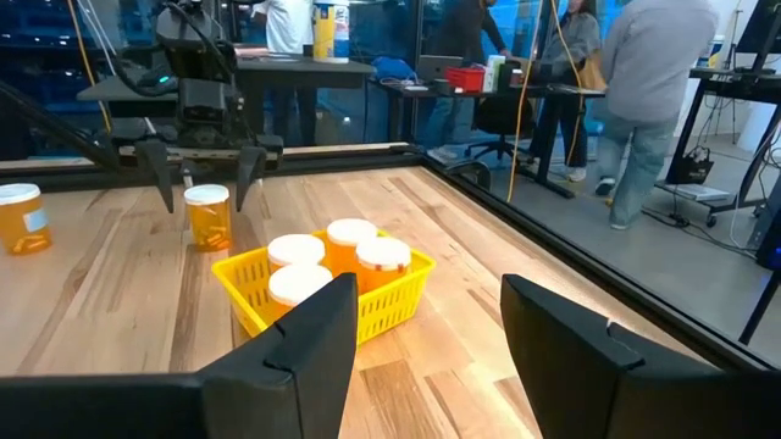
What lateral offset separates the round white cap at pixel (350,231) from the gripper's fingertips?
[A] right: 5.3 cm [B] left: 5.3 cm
B
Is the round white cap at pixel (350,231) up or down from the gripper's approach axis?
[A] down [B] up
A
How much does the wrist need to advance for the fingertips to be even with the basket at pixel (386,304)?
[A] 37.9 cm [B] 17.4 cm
B
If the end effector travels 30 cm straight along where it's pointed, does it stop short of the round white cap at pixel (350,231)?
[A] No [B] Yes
A
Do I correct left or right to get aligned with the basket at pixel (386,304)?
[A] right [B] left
B
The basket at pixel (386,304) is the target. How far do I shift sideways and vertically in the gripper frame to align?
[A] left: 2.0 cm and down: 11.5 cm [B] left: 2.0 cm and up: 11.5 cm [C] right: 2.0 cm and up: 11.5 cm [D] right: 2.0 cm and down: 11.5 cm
A
